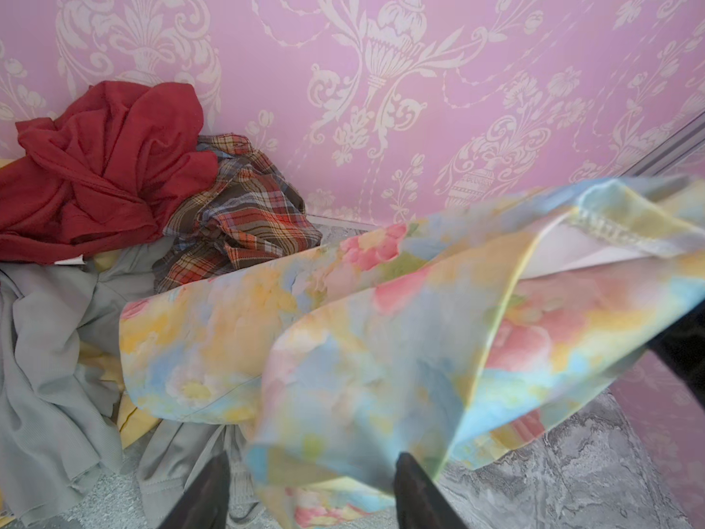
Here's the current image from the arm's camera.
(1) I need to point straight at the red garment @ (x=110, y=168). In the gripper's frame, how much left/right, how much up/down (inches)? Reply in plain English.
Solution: In gripper coordinates, pointing the fingers straight at the red garment @ (x=110, y=168) calls for a shift of 8.2in to the left and 1.4in up.
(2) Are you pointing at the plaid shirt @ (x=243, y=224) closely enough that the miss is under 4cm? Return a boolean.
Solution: False
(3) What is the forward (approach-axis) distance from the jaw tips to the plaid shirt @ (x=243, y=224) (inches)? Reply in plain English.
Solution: Only counting the approach direction, the plaid shirt @ (x=243, y=224) is forward of the fingertip plane by 11.2in.
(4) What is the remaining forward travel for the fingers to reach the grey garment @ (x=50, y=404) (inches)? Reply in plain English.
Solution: Looking down the gripper's axis, the fingertips are behind the grey garment @ (x=50, y=404) by 5.4in.
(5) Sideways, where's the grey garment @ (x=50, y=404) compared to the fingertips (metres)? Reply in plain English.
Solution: The horizontal offset in the image from the tool tip to the grey garment @ (x=50, y=404) is 0.211m to the left.
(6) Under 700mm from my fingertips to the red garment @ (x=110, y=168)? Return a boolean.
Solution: True
